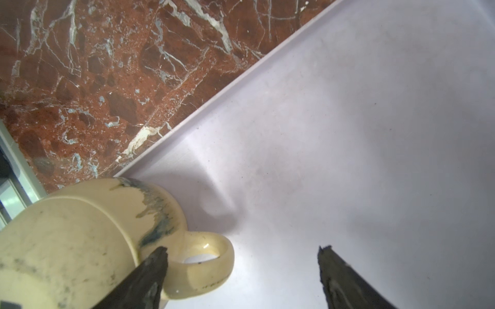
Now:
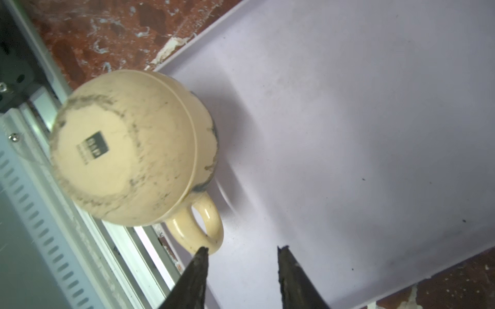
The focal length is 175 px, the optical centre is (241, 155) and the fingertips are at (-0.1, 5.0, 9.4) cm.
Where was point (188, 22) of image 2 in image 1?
[160, 111]
